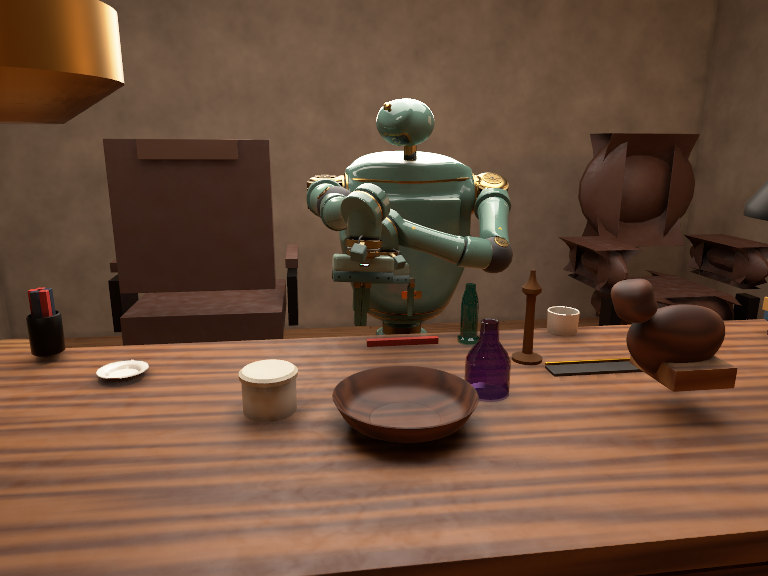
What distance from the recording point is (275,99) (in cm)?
363.8

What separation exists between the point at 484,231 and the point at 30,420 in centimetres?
108.6

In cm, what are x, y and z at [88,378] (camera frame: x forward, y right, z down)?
(120.7, -62.9, 19.3)

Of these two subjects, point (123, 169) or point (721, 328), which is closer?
point (721, 328)

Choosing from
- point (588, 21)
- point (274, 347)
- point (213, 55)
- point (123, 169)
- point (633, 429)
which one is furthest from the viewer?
point (588, 21)

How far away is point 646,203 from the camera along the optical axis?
3.217 m

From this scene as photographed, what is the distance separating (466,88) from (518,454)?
3.303 meters

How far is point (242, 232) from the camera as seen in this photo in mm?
2085

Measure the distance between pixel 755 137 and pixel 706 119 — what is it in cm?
49.7

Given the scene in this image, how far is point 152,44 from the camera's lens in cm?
346.2

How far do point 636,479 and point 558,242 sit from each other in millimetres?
3473

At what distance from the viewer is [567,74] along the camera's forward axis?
3861mm

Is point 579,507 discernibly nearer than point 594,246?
Yes

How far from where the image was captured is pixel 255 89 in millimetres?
3607

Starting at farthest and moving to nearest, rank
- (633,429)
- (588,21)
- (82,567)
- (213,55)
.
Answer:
(588,21), (213,55), (633,429), (82,567)

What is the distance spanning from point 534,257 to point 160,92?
9.042 feet

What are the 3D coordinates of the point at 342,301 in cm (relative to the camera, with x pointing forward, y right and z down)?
(402.9, -29.5, 9.6)

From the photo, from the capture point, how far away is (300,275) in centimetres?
394.1

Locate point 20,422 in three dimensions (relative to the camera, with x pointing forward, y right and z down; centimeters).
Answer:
(101.6, -65.2, 24.1)

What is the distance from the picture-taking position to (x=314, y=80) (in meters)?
3.643

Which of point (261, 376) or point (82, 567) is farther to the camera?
point (261, 376)

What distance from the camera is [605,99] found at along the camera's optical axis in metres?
3.940

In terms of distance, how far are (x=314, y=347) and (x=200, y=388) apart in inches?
12.54
